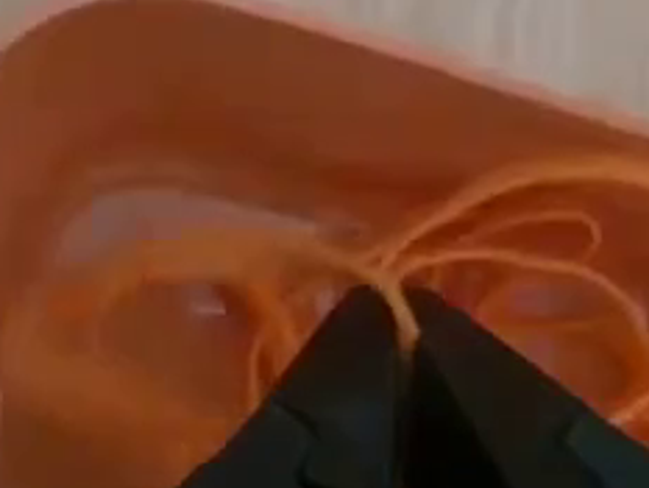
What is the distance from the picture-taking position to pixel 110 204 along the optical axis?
0.157 m

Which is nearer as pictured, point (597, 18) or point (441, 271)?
point (441, 271)

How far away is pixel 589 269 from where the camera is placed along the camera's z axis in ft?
0.504

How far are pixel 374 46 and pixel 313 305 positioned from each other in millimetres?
49

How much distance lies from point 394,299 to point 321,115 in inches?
1.73

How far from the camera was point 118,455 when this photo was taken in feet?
0.510

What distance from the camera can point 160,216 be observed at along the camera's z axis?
0.160m

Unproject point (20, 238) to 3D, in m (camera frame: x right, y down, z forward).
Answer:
(-0.049, -0.001, 0.145)

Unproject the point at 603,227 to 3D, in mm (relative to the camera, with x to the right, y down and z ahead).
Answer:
(45, -3, 147)

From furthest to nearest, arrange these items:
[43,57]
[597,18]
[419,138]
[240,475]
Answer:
[597,18], [419,138], [43,57], [240,475]

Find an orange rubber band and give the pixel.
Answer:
(497, 257)

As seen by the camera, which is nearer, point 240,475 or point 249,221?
point 240,475

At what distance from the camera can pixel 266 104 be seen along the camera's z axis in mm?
135

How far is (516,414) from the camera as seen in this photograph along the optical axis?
74 mm

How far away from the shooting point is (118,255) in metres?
0.155

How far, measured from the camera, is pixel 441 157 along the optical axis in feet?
0.464

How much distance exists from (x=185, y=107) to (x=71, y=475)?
0.065 m
